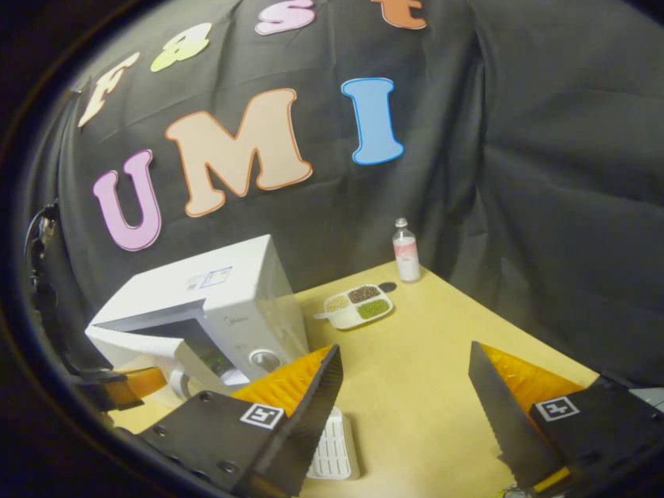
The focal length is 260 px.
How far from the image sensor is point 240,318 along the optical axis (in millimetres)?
301

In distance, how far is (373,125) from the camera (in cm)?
61.8

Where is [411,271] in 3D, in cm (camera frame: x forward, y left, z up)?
(62.9, -20.6, -6.7)

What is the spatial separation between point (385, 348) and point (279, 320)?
220mm

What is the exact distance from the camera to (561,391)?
5.4 centimetres

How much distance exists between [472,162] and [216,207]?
2.643 feet

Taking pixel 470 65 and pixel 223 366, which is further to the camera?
pixel 470 65

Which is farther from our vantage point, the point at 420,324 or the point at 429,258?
the point at 429,258

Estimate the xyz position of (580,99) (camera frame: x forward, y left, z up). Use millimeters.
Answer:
(276, -580, 449)

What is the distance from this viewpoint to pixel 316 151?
624 mm

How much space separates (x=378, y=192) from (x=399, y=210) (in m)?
0.088

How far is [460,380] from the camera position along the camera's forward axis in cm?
31.7

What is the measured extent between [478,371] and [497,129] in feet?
2.747

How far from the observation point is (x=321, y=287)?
759 mm

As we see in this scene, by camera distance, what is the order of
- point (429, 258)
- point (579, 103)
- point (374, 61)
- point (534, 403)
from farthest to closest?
point (429, 258) > point (374, 61) > point (579, 103) > point (534, 403)

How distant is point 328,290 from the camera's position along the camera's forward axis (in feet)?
2.399

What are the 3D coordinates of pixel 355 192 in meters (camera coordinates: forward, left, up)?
(0.689, -0.062, 0.178)

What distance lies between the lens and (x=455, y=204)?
0.761 m

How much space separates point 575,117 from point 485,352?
71.6 centimetres

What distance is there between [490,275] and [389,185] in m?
0.572

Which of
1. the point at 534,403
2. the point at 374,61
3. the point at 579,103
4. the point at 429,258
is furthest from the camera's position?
the point at 429,258

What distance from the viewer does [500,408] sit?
0.229ft
